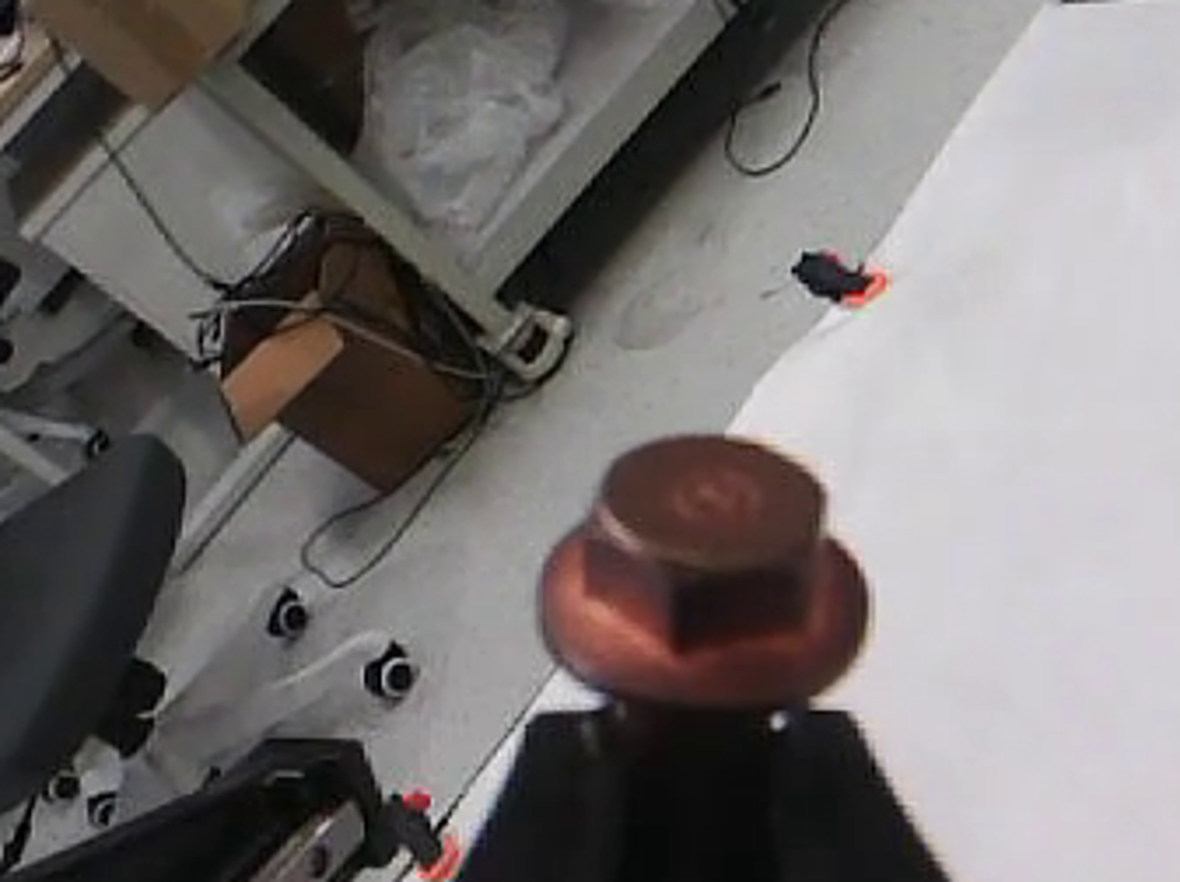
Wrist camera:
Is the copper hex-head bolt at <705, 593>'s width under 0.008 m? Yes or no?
no

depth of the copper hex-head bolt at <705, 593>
0.093 m

